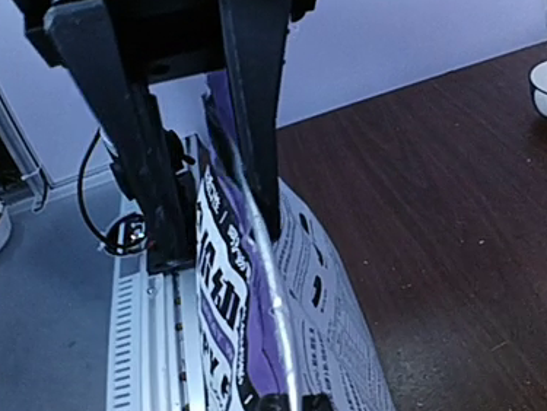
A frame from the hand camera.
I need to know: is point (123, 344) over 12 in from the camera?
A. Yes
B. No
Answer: A.
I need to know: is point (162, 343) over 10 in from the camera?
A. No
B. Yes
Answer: B.
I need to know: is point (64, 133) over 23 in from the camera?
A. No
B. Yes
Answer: B.
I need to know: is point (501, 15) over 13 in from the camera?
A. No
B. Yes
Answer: B.
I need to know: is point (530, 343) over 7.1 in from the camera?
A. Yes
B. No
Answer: A.
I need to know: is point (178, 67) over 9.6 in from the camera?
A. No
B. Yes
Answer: A.
